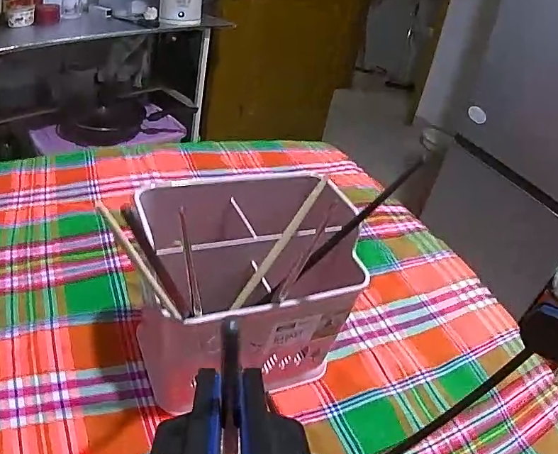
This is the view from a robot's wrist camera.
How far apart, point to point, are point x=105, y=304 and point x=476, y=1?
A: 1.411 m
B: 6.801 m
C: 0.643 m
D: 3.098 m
D
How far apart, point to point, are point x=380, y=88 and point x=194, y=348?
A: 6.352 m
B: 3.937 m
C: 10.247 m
B
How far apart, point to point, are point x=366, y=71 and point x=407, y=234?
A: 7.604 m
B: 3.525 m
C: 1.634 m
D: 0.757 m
B
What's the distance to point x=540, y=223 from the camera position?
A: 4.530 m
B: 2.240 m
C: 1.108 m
C
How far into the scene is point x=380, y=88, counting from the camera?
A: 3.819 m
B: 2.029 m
A
